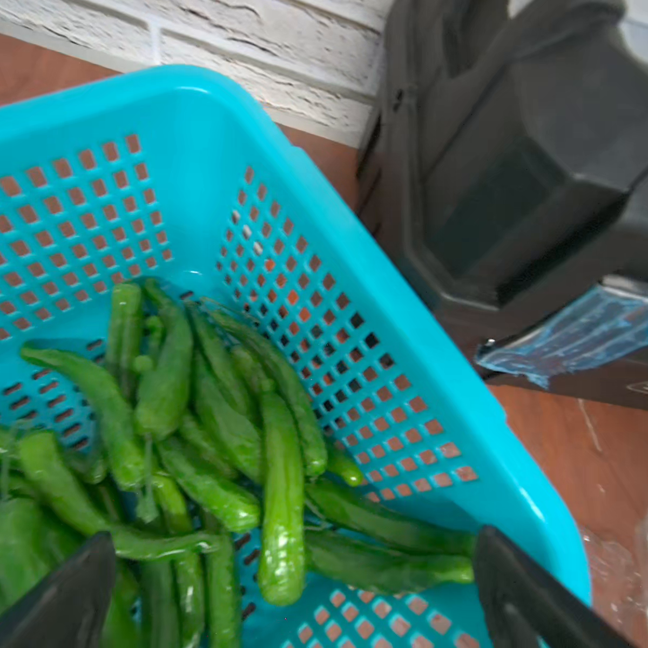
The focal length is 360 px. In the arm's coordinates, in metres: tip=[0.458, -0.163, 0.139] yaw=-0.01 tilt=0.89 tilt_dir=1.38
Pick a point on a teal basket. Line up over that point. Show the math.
Teal basket: at (12, 112)
Going straight down, the gripper lands at: (263, 521)
Gap right in the picture: about -0.113 m
Gap up in the picture: about 0.142 m
Picture right, in the arm's axes = (cos(yaw), sin(yaw)) = (cos(-0.01), sin(-0.01)) = (1.000, -0.010)
Picture up, in the arm's axes = (-sin(yaw), cos(yaw)) = (0.010, 1.000)
Move = gap right * picture right + gap up * picture up = -0.113 * (1.000, -0.010) + 0.142 * (0.010, 1.000) = (-0.112, 0.143) m
Target = tip + move = (0.458, -0.163) + (-0.112, 0.143) = (0.346, -0.020) m
Length of the move = sqrt((-0.112)^2 + 0.143^2) = 0.182 m
Lined up before moving (within 0.02 m)? 0.182 >= 0.02, so no
